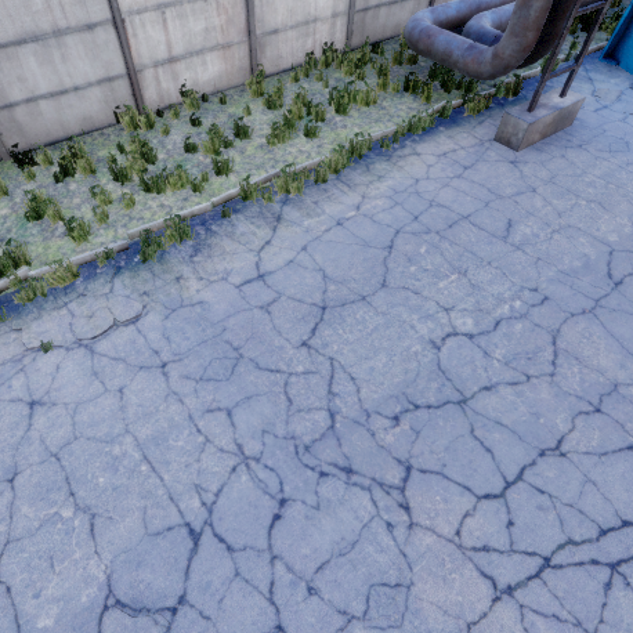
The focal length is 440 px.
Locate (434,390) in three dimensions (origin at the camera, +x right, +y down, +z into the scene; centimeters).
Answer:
(142, 91, 556)

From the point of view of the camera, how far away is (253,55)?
10.2 m

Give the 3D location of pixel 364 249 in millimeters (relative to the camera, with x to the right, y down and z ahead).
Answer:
(722, -1061, 7102)

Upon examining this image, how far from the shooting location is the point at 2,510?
4.34 metres

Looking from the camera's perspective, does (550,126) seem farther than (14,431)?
Yes

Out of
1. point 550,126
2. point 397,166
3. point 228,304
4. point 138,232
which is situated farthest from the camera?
point 550,126

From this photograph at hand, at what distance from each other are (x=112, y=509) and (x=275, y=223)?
192 inches

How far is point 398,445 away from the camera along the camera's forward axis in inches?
200

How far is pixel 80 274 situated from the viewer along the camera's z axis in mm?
6485

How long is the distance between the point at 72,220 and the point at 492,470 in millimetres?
6709

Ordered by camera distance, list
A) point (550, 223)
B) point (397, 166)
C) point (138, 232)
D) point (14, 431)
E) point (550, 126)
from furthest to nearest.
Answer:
1. point (550, 126)
2. point (397, 166)
3. point (550, 223)
4. point (138, 232)
5. point (14, 431)

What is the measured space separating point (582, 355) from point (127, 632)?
6.00 m

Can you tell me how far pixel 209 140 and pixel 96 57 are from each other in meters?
2.66

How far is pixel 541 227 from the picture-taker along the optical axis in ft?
25.0

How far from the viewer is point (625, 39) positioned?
11.3 m

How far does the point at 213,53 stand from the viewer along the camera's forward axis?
9.63 m

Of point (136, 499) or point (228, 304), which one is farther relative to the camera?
point (228, 304)

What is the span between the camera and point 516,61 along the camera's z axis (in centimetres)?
855

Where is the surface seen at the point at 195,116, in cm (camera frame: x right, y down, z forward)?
(-270, -440, 958)

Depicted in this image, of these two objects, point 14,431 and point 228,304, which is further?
point 228,304

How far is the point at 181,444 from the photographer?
194 inches

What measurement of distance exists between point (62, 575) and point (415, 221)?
6757mm

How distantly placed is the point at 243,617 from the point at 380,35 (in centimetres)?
1348
